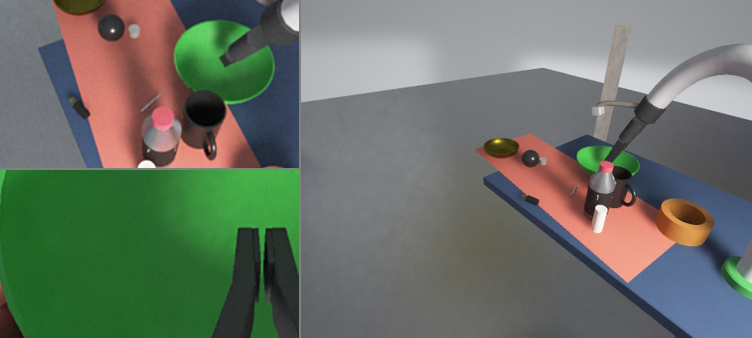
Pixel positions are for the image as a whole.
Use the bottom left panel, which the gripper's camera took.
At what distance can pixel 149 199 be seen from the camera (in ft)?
0.59

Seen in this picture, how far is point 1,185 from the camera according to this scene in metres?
0.14

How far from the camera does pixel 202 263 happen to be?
188 mm

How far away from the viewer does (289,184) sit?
163 mm

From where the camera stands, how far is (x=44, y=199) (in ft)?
0.52

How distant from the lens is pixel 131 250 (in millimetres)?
189

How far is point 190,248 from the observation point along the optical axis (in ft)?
0.61
